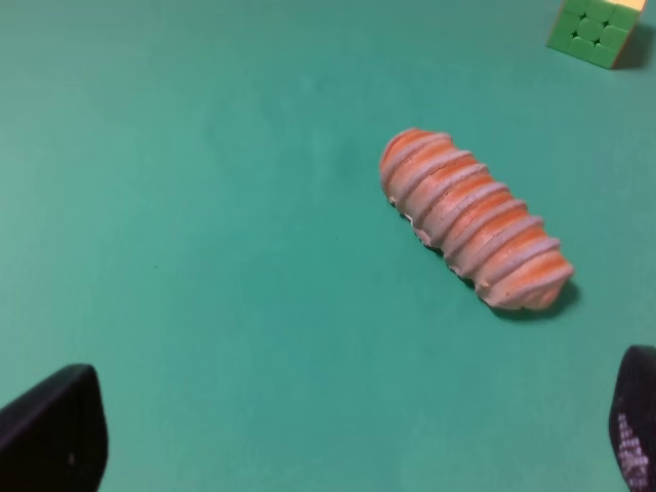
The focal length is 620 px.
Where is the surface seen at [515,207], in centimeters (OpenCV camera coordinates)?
(9.9, -1.8, 32.8)

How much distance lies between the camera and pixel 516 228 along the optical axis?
1.055 ft

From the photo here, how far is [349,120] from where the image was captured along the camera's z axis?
17.28 inches

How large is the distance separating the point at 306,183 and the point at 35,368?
0.188 m

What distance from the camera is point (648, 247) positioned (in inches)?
14.97

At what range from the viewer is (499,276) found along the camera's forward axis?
32.4 centimetres

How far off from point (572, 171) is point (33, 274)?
33.9 cm

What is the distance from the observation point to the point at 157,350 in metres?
0.325

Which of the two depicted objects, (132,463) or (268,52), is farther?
(268,52)

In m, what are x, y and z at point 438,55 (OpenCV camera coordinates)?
(0.087, -0.146, 0.491)

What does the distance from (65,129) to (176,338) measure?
0.182m

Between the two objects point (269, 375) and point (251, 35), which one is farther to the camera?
point (251, 35)

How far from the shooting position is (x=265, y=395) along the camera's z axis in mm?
313

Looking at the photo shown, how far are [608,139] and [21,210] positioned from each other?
387mm

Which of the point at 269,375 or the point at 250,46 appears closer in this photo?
the point at 269,375

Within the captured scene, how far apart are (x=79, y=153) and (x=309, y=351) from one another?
20.5 cm

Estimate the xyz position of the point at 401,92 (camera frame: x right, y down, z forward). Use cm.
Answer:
(5.5, -11.0, 46.1)

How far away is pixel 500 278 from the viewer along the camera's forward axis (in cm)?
32.5

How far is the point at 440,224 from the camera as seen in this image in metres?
0.338

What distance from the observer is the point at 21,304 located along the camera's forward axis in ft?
1.109

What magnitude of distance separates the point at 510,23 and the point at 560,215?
204 mm
